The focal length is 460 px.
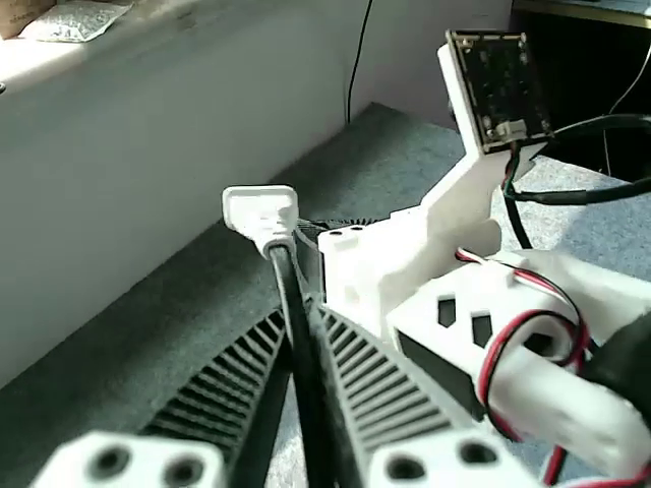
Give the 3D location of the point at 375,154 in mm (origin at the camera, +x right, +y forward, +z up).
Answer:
(75, 688, 135)

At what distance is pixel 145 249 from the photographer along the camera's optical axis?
543 millimetres

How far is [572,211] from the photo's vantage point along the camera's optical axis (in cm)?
55.1

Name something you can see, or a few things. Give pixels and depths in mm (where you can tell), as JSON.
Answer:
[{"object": "pale wall", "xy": [122, 153], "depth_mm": 471}, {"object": "black cable", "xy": [289, 273]}]

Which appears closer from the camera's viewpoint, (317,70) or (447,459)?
(447,459)

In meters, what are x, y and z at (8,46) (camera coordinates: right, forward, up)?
(-0.266, 0.383, 0.166)

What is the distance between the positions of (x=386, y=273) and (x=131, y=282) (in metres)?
0.457

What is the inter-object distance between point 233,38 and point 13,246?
12.21 inches

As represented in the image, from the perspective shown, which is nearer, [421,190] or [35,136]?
[35,136]

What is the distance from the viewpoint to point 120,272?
52.8cm

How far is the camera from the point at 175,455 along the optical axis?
0.238ft

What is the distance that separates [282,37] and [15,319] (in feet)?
1.416

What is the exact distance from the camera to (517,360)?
5.47 inches

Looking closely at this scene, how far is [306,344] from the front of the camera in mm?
119

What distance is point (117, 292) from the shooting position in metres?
0.535

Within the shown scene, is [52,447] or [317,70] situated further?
[317,70]

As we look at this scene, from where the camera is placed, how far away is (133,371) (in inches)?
18.40
